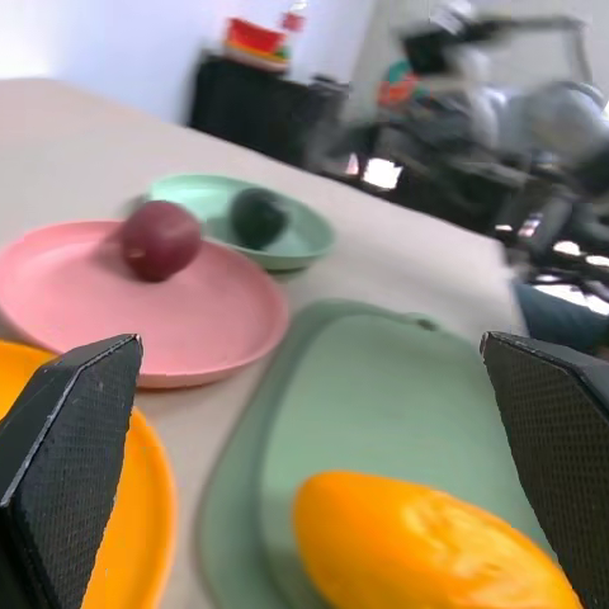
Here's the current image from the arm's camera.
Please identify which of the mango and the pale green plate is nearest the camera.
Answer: The mango
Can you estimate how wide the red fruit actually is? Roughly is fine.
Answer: Roughly 6 centimetres
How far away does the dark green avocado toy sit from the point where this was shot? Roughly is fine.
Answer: Roughly 46 centimetres
